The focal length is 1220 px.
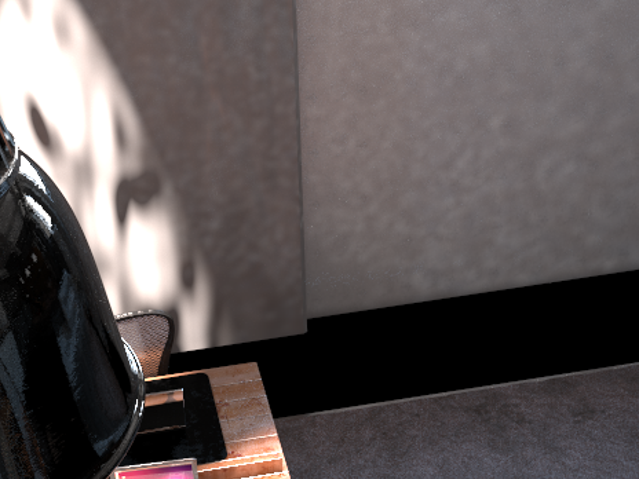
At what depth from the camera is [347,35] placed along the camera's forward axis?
697 cm

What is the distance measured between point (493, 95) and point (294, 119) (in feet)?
4.31

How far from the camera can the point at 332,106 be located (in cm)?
718

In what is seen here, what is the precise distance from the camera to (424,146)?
24.5 feet

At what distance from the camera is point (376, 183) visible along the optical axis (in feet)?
24.7

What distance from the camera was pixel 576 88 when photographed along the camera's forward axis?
7487mm

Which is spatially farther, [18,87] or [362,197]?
[362,197]

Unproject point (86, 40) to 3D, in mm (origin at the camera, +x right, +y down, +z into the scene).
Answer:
(-1197, -1018, 6284)

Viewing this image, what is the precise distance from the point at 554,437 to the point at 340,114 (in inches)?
86.9

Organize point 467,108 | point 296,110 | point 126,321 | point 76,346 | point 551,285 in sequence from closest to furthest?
point 76,346 < point 126,321 < point 296,110 < point 467,108 < point 551,285

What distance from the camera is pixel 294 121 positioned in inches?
268

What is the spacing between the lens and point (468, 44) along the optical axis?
7.17 meters

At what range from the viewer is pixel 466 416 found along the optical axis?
7.10m

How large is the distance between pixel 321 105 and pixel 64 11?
167 centimetres

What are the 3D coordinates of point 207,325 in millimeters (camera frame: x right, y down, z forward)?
(-683, 523, 7399)

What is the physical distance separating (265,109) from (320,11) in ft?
2.07

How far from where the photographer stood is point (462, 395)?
23.8ft

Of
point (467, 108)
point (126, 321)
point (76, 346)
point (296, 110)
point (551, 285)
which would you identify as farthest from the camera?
point (551, 285)

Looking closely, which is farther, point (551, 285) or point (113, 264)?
point (551, 285)

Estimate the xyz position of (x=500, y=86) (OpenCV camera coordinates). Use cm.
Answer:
(105, -89, 736)

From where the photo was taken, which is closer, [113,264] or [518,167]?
[113,264]

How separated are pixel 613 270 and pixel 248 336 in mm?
2529

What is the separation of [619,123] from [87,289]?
22.1ft
